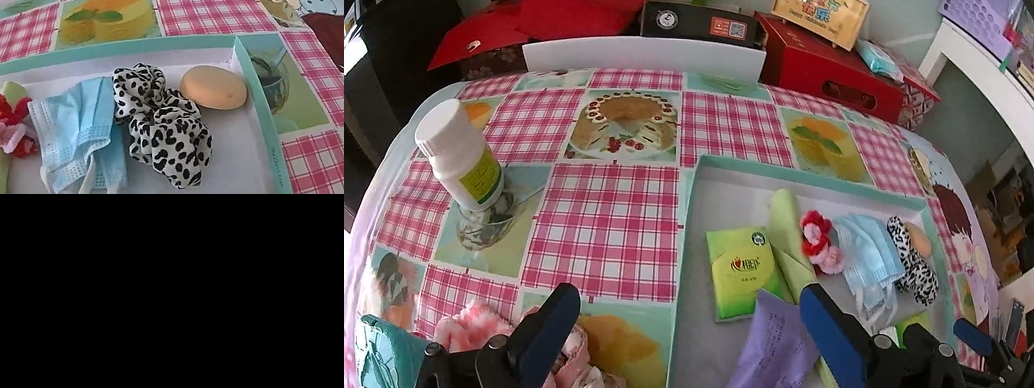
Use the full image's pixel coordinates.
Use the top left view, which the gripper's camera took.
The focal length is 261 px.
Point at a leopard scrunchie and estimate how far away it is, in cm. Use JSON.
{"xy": [164, 126], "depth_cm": 13.4}
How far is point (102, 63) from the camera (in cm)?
21.4
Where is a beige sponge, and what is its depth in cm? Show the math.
Pixel: (214, 87)
Edge pixels: (180, 80), (247, 94)
Size in the image = √((247 − 180)² + (94 − 80)²) = 68 px
Actual size ≈ 4.8 cm
Distance from the camera = focal length × actual size / size in the image = 261 × 4.8 / 68 = 18.4 cm
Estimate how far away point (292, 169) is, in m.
0.16
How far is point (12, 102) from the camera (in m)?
0.20
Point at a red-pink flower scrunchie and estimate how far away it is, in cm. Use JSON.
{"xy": [9, 126], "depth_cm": 16.5}
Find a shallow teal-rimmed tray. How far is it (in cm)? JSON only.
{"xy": [269, 134], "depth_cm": 15.2}
